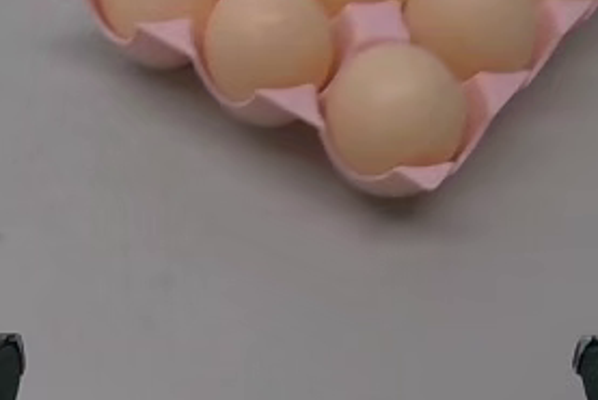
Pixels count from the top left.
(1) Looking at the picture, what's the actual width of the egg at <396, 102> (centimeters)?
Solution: 3.7 cm
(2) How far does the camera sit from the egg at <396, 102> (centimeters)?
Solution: 22.5 cm
